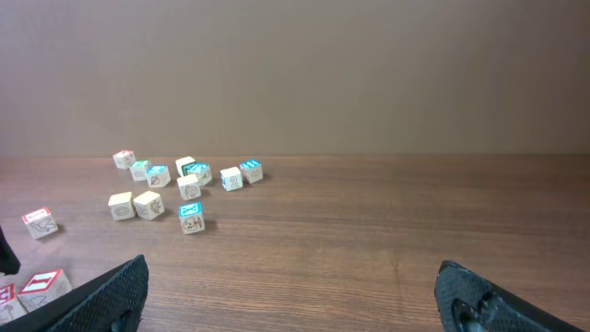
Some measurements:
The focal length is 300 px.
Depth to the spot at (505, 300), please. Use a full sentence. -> The z-distance from the camera to the spot at (505, 300) is 6.7 centimetres.
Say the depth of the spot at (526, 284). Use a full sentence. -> The estimated depth of the spot at (526, 284) from the camera is 30.9 centimetres.
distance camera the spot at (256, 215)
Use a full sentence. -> Measured from the camera, the spot at (256, 215) is 45.1 centimetres away.
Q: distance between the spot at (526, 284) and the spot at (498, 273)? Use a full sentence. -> A straight line from the spot at (526, 284) to the spot at (498, 273) would be 2.5 centimetres long.
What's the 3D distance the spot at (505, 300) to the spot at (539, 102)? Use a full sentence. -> distance from the spot at (505, 300) to the spot at (539, 102) is roughly 65.0 centimetres
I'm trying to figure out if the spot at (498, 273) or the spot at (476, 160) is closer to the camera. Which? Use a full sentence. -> Of the spot at (498, 273) and the spot at (476, 160), the shallower in depth is the spot at (498, 273).
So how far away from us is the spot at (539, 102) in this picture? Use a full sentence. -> Relative to the camera, the spot at (539, 102) sits at a depth of 55.0 centimetres.
